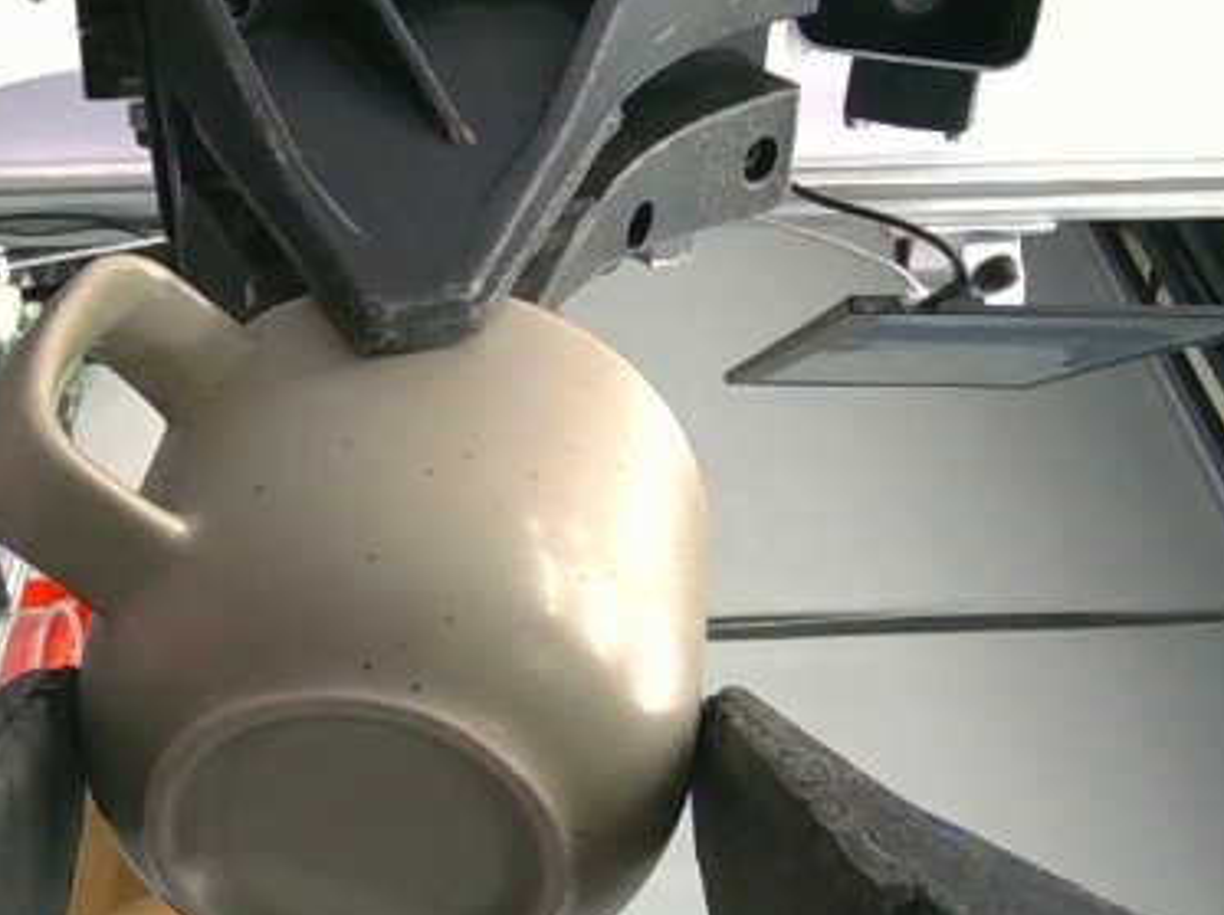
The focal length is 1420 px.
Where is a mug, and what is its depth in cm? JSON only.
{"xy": [388, 578], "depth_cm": 11.9}
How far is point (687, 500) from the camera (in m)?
0.15
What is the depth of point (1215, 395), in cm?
345.7
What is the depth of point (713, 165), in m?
0.22
